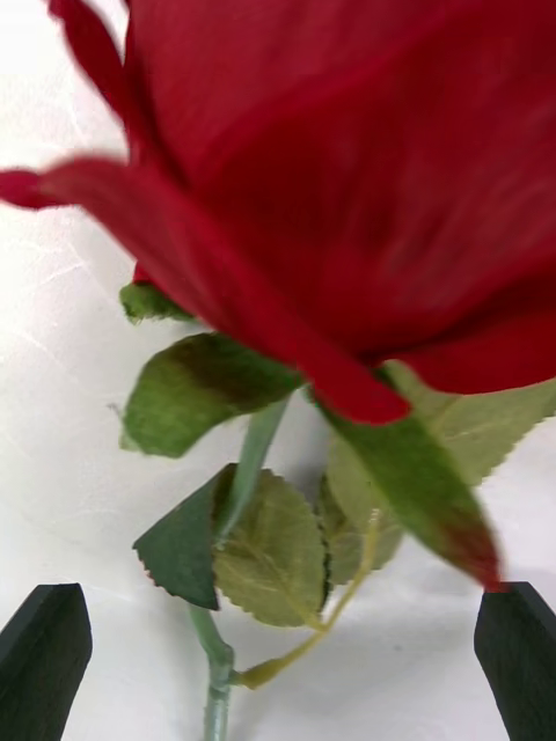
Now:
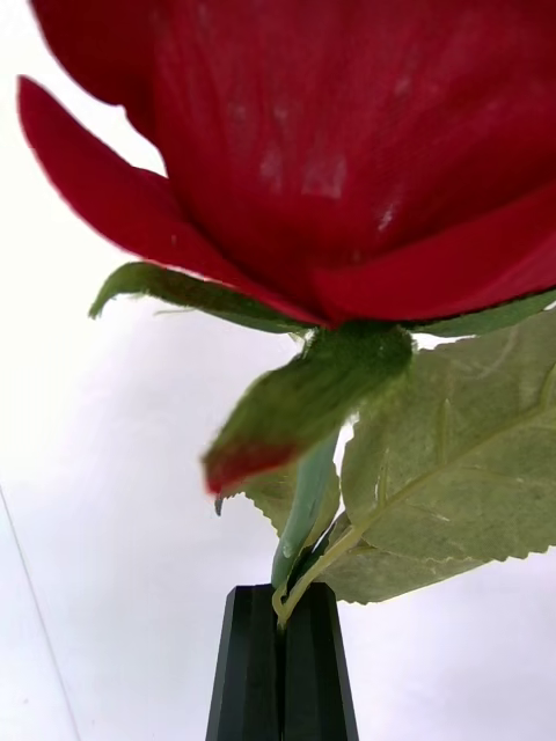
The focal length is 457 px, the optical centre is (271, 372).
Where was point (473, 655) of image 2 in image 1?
out of view
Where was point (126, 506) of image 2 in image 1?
[36, 398]
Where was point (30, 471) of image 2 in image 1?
out of view
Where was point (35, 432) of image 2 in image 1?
out of view
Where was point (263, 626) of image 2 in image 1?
moved
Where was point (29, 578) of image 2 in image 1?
out of view
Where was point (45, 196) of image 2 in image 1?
out of view
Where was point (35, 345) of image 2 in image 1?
out of view
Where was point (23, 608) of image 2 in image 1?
out of view
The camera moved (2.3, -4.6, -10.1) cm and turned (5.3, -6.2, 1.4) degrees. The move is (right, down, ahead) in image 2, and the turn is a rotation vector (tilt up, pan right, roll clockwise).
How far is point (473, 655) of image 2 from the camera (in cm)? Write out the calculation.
Match in image 1: out of view, so can't triangulate
Depth by eye ~ 18.6 cm
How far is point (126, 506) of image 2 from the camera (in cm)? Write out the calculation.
Match in image 1: (36, 398)
Lens distortion: small
Without the rotation = (36, 398) rotated by (-5.3, 6.2, -1.4) degrees = (95, 443)
Parallax in y = 443 - 506 = -63 px
Pixels from centre = 443 - 372 = 71 px
Depth = (focal length * move down - pixels from centre * move ahead) / parallax = (457 * (-4.6) - 71 * (-10.1)) / (-63) = (-2102.2 - (-717.1)) / (-63) = -1385.1 / (-63) = 22.0 cm
